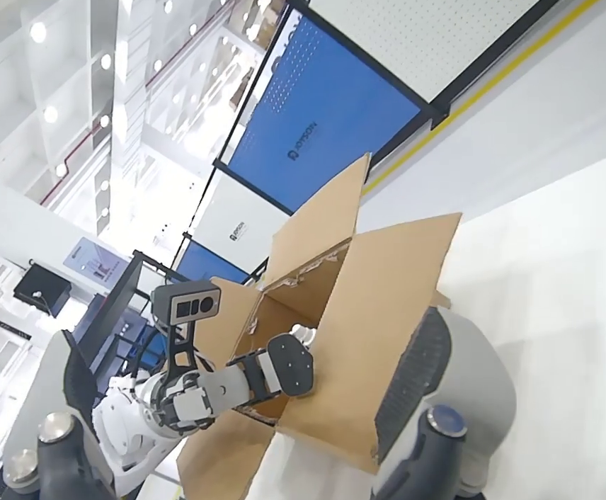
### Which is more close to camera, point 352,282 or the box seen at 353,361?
the box seen at 353,361

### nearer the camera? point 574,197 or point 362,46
point 574,197

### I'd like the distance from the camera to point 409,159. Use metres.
2.617 metres

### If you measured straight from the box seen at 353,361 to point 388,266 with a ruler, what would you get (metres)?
0.099 metres

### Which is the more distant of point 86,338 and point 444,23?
point 444,23

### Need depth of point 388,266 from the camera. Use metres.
0.347 metres

